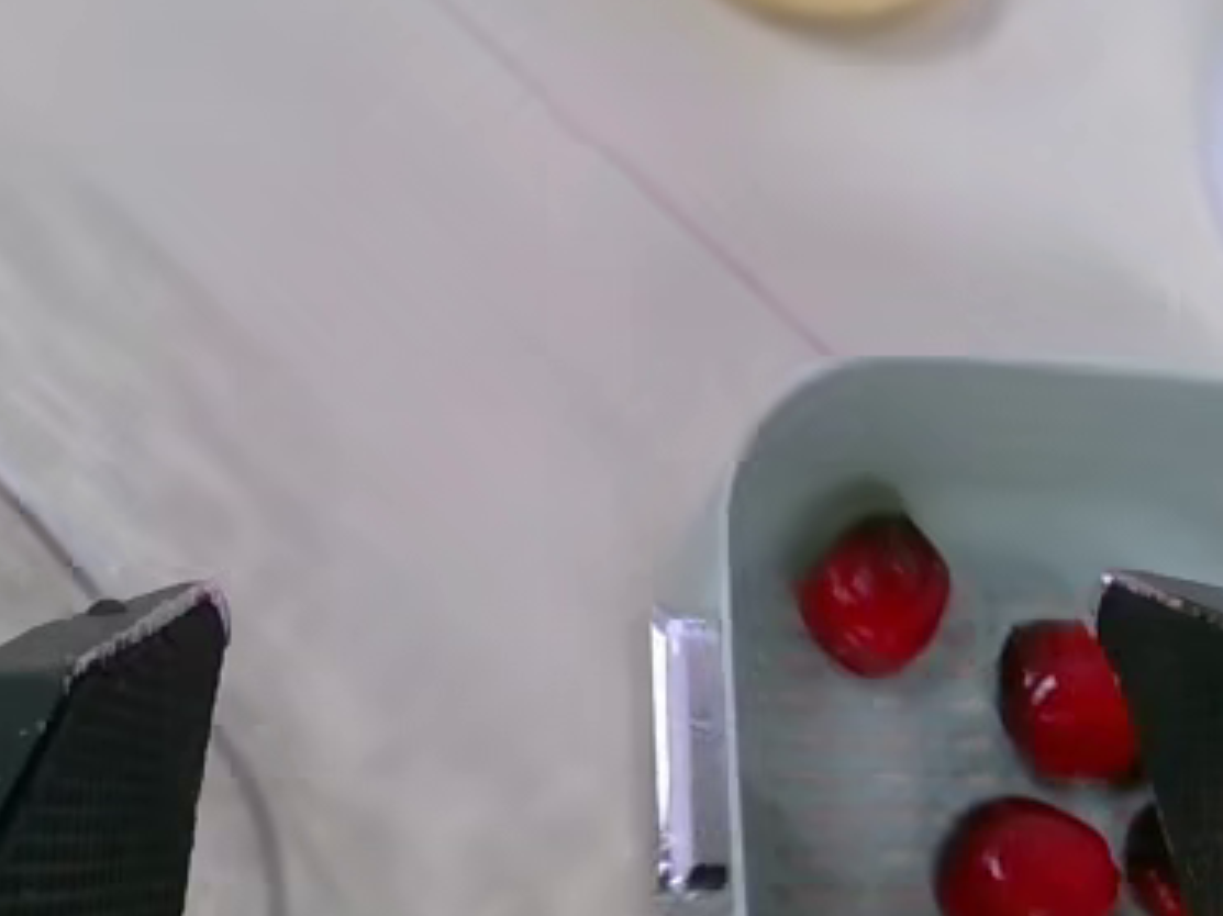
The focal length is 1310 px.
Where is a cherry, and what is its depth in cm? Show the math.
Position in the image: (871, 598)
Edges: (825, 650), (930, 545)
Span in the image = √((930 − 825)² + (650 − 545)²) = 148 px
True span ≈ 3.0 cm
Depth = focal length × true span / span in the image = 1310 × 3.0 / 148 = 26.6 cm
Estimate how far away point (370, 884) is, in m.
0.237
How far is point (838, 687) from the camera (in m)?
0.265
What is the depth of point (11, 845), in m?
0.064
